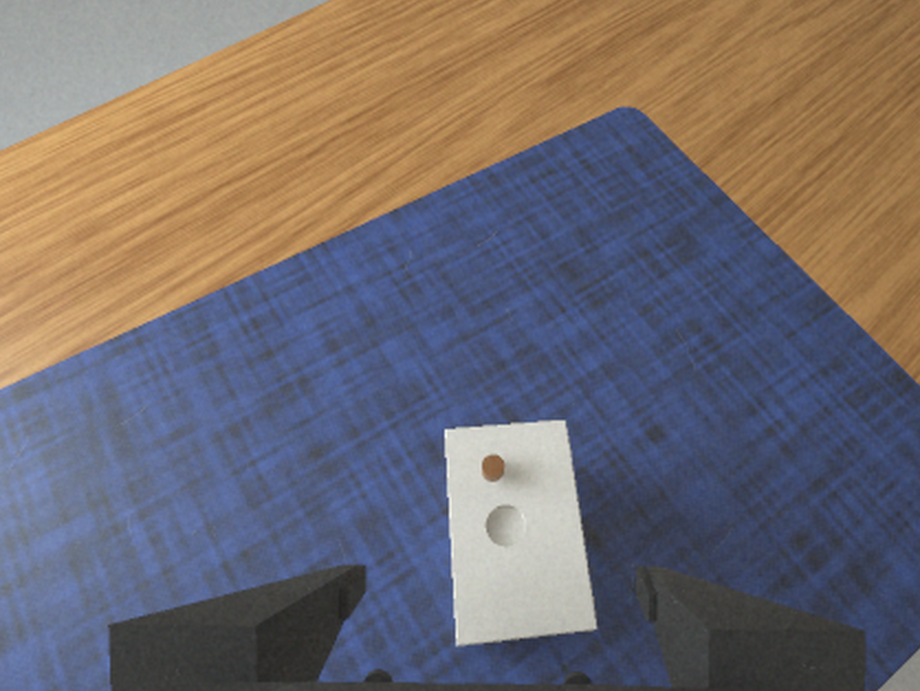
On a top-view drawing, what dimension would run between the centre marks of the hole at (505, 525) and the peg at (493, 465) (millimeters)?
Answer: 20mm
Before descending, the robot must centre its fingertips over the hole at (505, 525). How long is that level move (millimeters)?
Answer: 20mm
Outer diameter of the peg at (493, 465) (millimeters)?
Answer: 8mm
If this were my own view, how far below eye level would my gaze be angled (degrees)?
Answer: 63 degrees
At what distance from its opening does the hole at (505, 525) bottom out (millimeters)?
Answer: 4mm
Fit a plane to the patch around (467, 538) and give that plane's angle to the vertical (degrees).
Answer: 90 degrees
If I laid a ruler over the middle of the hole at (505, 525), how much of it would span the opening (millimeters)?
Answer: 14mm
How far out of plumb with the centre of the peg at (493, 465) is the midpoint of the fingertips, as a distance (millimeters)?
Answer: 40mm
